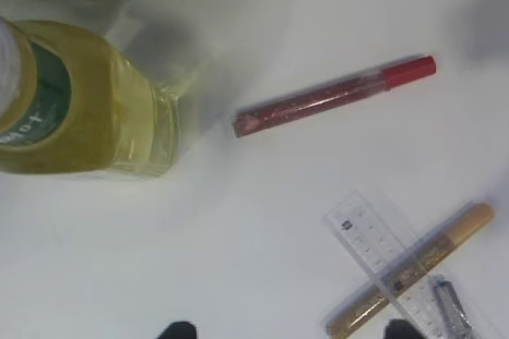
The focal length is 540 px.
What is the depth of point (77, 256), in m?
0.347
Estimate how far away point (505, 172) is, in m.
0.347
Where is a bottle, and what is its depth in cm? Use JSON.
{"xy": [43, 97], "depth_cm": 17.7}
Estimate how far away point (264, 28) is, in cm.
34.3
